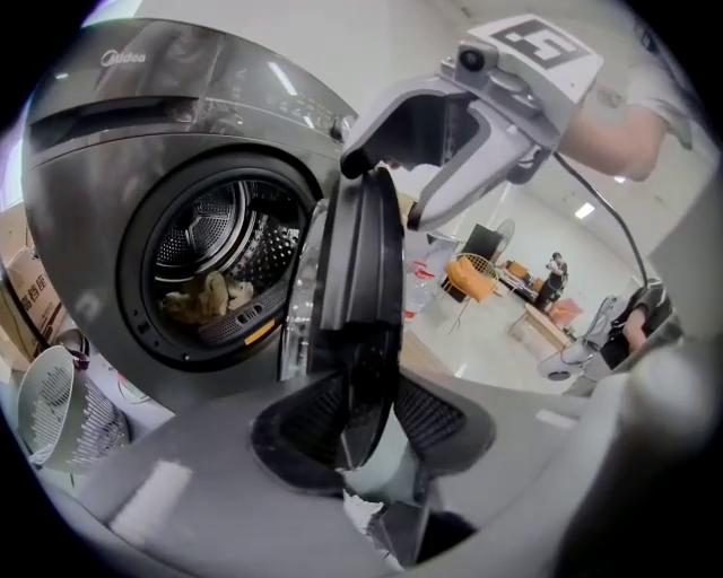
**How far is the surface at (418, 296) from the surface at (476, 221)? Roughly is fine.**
342 cm

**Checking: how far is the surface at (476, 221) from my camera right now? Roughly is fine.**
325 cm

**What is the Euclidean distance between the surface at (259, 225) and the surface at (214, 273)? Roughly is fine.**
31 cm

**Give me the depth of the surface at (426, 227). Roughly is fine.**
10 cm

